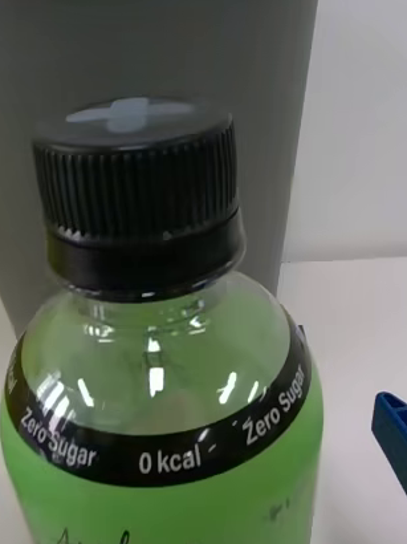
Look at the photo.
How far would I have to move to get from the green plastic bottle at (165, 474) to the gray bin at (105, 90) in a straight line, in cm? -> 14.0 cm.
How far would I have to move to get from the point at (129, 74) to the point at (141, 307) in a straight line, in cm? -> 12.3 cm.
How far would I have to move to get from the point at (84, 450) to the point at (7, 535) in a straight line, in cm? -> 20.3 cm.
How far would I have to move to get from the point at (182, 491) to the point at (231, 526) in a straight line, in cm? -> 1.1 cm.
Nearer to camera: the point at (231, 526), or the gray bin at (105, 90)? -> The point at (231, 526).
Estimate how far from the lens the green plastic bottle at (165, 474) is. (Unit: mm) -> 76 mm.
